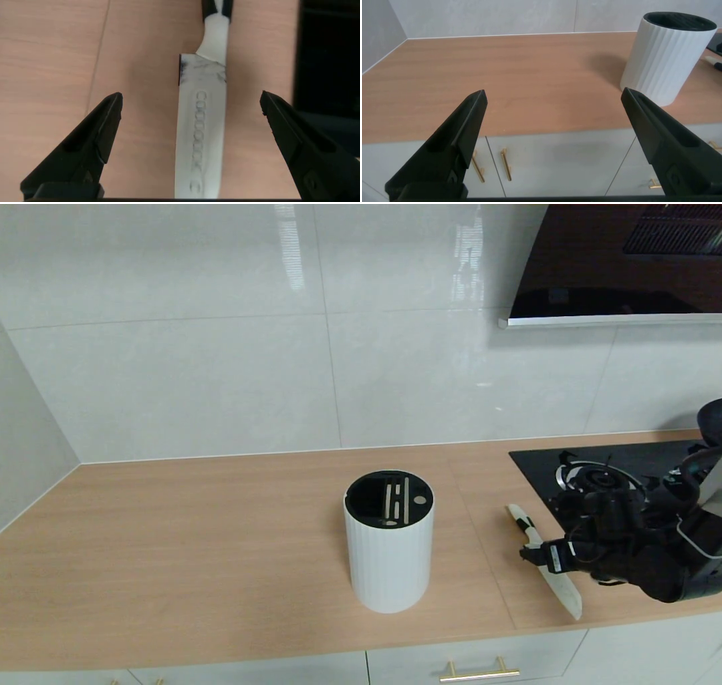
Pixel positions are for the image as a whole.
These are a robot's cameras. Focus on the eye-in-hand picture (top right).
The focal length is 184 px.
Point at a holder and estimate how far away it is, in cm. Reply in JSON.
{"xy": [669, 56], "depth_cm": 40.1}
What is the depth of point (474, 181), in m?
0.588
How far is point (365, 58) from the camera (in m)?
0.628
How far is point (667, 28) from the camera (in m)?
0.376
